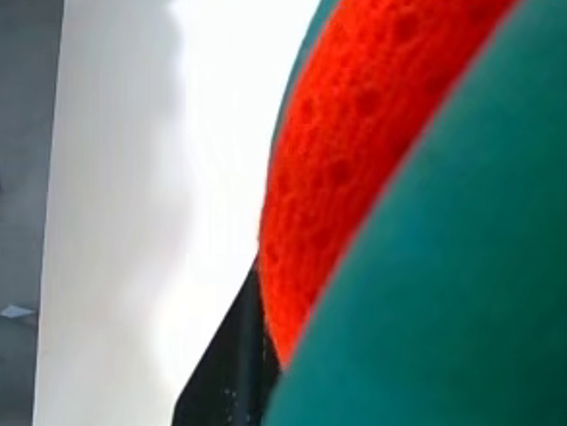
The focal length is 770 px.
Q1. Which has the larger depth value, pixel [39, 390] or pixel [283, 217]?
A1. pixel [39, 390]

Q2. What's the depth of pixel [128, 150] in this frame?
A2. ~33.8cm

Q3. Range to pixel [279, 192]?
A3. ~6.3cm

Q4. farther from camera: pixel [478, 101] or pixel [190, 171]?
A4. pixel [190, 171]

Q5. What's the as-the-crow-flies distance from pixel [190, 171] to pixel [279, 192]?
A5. ~26.5cm

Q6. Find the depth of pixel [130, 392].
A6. ~27.2cm

